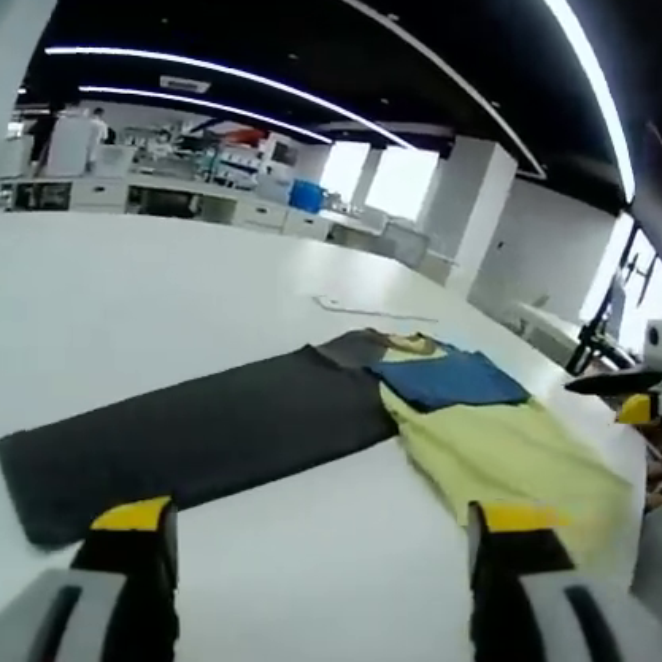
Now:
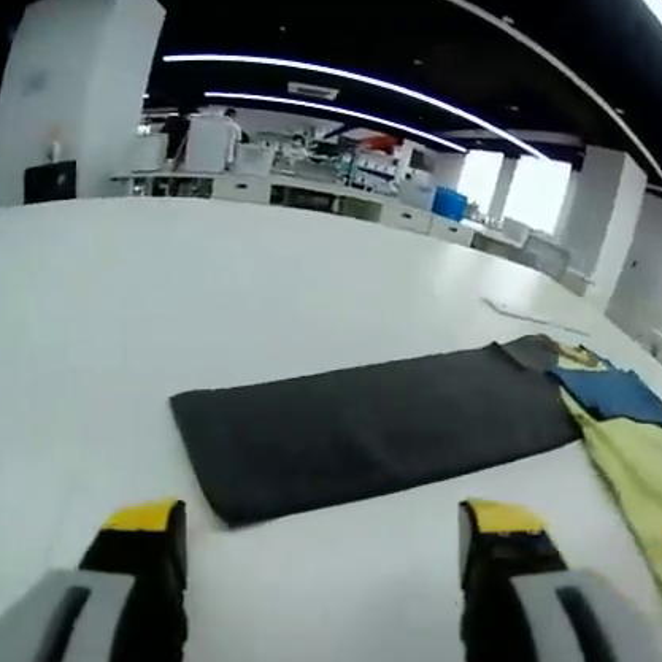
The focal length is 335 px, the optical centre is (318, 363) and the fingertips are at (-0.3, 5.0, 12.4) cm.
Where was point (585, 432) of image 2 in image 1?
[401, 429]
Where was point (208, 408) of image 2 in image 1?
[26, 449]
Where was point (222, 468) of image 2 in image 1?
[41, 503]
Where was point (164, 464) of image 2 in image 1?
out of view
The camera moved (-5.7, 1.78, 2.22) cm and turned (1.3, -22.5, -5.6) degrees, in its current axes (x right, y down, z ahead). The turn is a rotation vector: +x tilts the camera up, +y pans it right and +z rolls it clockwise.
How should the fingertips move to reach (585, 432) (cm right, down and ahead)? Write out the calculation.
Match in image 1: (401, 429)
Lens distortion: too large to triangulate
Depth by eye ~ 22.4 cm
Right of the camera ~ 23.8 cm
Down from the camera ~ 6.1 cm
Offset = (right, down, depth) - fingertips = (23.8, 6.1, 22.4) - (-0.3, 5.0, 12.4) = (24.1, 1.1, 10.0) cm
Is that point where the fingertips would close? no
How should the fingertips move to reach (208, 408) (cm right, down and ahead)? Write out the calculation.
Match in image 1: (26, 449)
Lens distortion: too large to triangulate
Depth by eye ~ 18.8 cm
Right of the camera ~ -6.4 cm
Down from the camera ~ 2.6 cm
Offset = (right, down, depth) - fingertips = (-6.4, 2.6, 18.8) - (-0.3, 5.0, 12.4) = (-6.1, -2.4, 6.4) cm
Is that point where the fingertips would close? no
